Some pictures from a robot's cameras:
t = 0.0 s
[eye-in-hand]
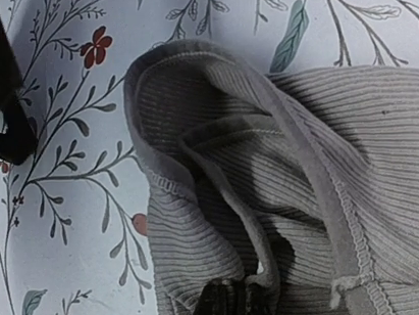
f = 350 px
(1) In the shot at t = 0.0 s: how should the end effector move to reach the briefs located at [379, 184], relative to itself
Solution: 4.0 cm to the right / 3.4 cm up / 0.8 cm forward
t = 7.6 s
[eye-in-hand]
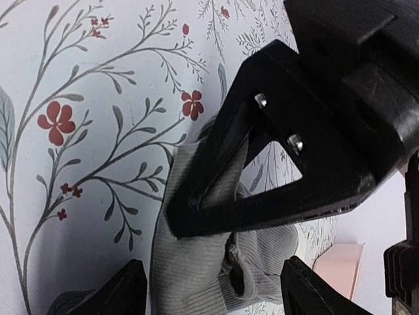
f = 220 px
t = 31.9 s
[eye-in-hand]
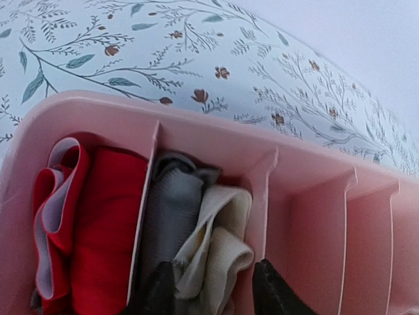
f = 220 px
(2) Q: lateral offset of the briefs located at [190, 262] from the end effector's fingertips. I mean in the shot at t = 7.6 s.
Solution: 1.1 cm to the left
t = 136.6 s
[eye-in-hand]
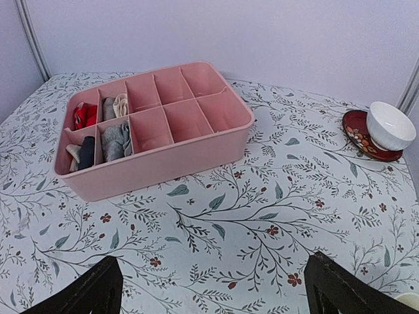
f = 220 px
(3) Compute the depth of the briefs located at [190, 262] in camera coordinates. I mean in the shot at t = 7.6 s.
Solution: 9.5 cm
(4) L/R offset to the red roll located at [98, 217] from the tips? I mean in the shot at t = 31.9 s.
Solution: 5.6 cm to the left
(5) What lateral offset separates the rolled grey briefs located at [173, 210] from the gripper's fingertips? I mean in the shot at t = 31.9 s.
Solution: 2.0 cm to the left
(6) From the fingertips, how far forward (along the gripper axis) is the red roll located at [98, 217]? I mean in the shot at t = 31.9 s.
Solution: 1.4 cm
